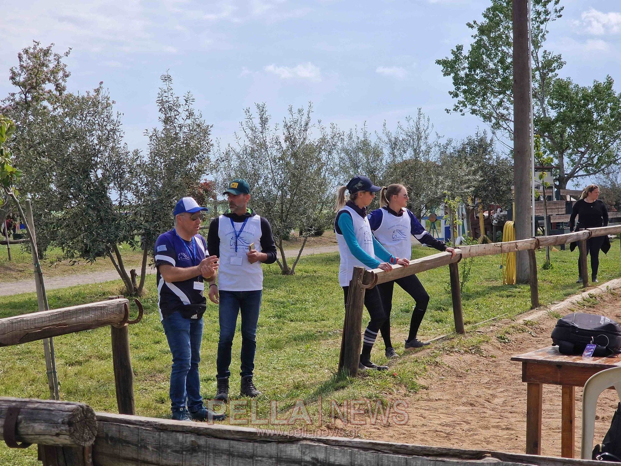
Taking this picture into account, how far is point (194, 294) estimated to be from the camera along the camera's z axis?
4492 millimetres

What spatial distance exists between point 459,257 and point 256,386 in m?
3.16

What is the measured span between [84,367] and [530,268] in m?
6.72

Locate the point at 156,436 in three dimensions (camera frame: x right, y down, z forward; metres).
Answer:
(-0.52, 0.69, 2.03)

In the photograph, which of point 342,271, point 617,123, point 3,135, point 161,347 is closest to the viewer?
point 3,135

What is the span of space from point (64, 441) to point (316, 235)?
57.9 feet

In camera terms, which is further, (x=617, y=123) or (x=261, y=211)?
(x=617, y=123)

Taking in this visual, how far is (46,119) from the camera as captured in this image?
1132 centimetres

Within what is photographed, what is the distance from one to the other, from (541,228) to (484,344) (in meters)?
18.7

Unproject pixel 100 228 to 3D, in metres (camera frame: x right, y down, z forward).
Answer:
(-3.99, -0.08, 11.34)

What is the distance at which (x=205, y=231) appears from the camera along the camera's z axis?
55.9 feet

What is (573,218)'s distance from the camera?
12109 mm

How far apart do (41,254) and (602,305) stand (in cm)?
1067

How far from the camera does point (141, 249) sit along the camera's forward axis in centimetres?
1216

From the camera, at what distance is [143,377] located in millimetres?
6586

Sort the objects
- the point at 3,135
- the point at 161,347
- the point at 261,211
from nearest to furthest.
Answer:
the point at 3,135, the point at 161,347, the point at 261,211

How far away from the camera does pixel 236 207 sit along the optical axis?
525 centimetres

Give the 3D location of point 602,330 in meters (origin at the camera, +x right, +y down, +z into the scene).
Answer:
(1.72, 0.57, 3.52)

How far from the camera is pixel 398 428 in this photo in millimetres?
4555

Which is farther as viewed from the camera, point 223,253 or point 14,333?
point 223,253

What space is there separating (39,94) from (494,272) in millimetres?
12459

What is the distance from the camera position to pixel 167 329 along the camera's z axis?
174 inches
